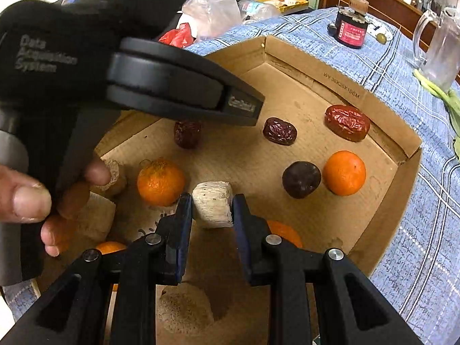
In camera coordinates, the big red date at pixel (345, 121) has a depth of 14.9 centimetres.
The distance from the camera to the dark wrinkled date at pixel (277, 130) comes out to 15.5 centimetres.
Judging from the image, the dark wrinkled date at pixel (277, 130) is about 2.7 centimetres long.
